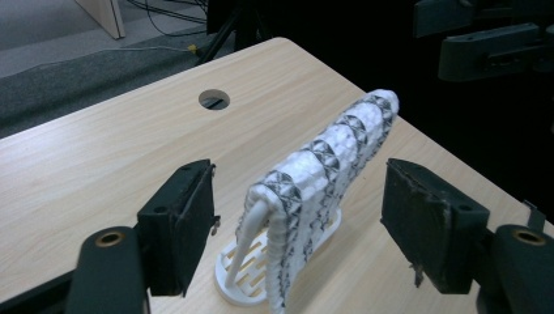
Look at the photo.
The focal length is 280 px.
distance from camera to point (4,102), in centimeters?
approx. 112.0 cm
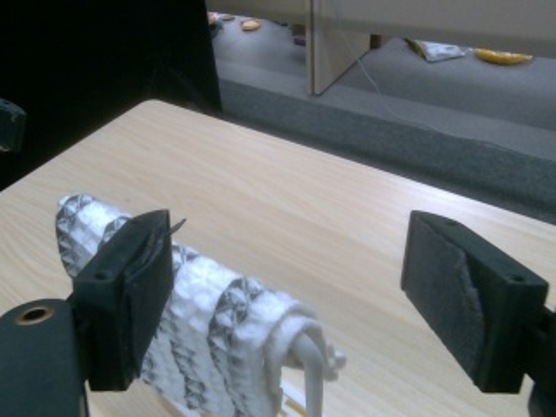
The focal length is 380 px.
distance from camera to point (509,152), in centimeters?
approx. 145.5 cm
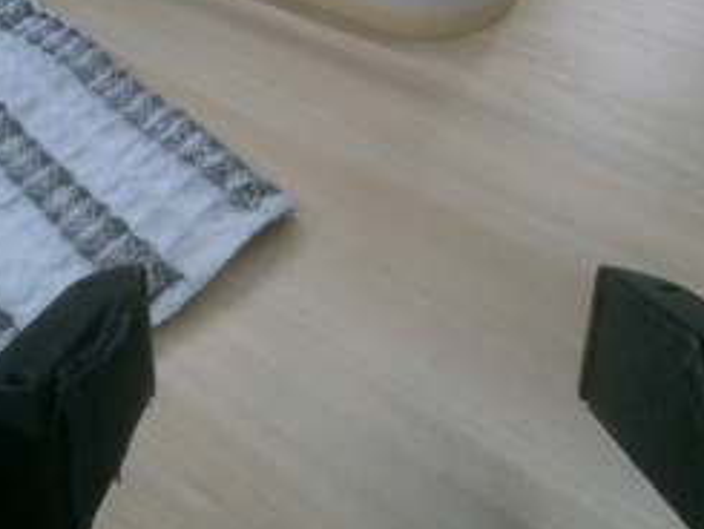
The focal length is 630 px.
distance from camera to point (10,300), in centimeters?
approx. 15.8 cm
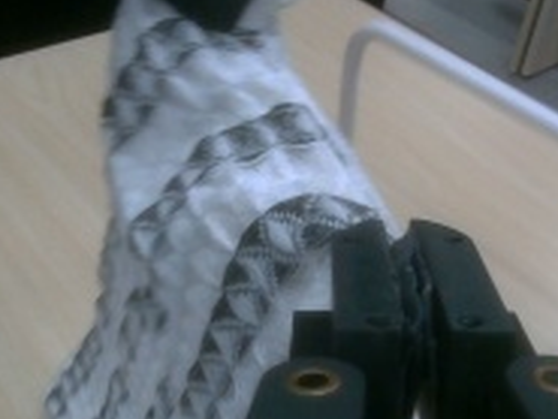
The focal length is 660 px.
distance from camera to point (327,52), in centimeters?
approx. 63.0 cm
